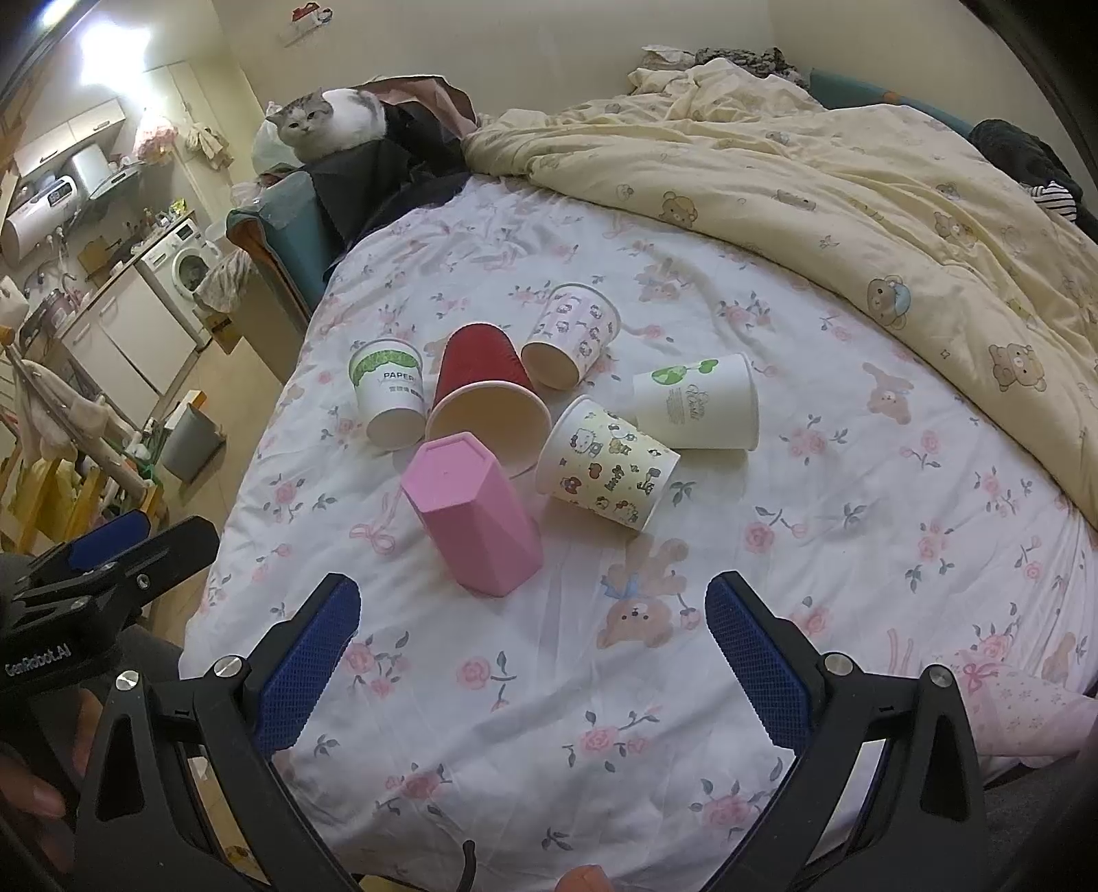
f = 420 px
Which direction, right or left, in the image should the cartoon cup at column 596, row 462 be carried to place it onto the green-print paper cup at column 386, row 370?
Answer: Left
Should the camera swing right or left to carry the cat away from the centre of the view?
Answer: Right
Would the cat sit on the right once the photo is rotated through 180 degrees?
Answer: Yes
For someone facing the camera, would it be right to tell them the cartoon cup at column 596, row 462 is on their right compared to the green-print paper cup at column 386, row 370?
Answer: No
Suppose a depth sensor's output is colored so far things are bright and near things are dark. Which of the cat or the cartoon cup at column 596, row 462 shows up darker?
Answer: The cartoon cup
